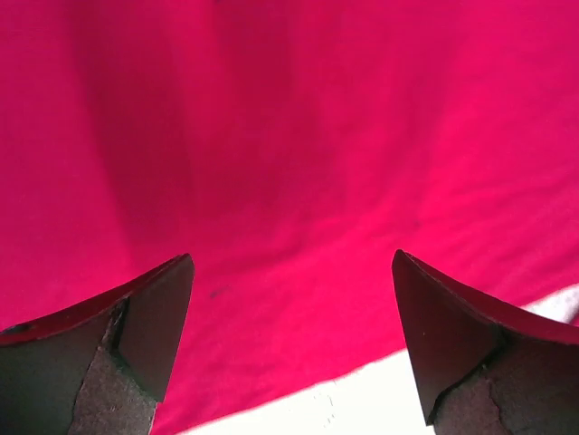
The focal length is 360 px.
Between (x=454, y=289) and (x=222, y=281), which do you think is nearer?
(x=454, y=289)

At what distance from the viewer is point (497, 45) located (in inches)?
6.39

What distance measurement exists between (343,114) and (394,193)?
0.053 metres

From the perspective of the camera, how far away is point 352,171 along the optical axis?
172 millimetres

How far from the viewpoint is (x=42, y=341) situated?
2.48 inches

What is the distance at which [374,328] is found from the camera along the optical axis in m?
0.229

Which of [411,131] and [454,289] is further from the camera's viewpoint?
[411,131]

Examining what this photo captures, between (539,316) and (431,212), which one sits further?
(431,212)

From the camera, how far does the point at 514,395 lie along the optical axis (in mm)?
67

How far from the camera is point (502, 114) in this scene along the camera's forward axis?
181 millimetres

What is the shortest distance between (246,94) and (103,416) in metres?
0.116

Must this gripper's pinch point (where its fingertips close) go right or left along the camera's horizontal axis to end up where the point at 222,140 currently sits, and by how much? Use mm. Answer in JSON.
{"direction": "left", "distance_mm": 29}

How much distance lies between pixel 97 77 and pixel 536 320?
15.2cm

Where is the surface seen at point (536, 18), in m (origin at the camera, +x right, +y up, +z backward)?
(0.111, 0.092, -0.162)

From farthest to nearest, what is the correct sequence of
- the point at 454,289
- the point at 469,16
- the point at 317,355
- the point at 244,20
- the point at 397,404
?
the point at 397,404 → the point at 317,355 → the point at 469,16 → the point at 244,20 → the point at 454,289

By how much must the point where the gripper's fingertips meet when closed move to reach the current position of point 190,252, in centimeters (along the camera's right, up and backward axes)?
(-4.8, 0.3, -1.8)

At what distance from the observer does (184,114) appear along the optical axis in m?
0.139

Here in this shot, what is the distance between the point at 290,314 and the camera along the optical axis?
203 millimetres

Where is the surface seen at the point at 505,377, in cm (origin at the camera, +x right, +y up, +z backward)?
(4.2, -3.2, -7.0)

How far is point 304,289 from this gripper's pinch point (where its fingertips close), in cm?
5.3

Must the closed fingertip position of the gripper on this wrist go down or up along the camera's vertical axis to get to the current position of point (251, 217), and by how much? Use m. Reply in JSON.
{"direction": "up", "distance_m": 0.019}

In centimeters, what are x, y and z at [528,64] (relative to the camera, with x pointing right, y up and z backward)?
(11.5, 7.5, -17.2)

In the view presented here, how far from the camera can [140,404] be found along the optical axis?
99 millimetres

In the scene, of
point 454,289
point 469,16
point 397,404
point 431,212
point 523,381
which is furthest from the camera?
point 397,404

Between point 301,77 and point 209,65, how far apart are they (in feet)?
0.121

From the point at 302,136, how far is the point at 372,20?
54 mm

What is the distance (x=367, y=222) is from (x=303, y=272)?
0.143 ft
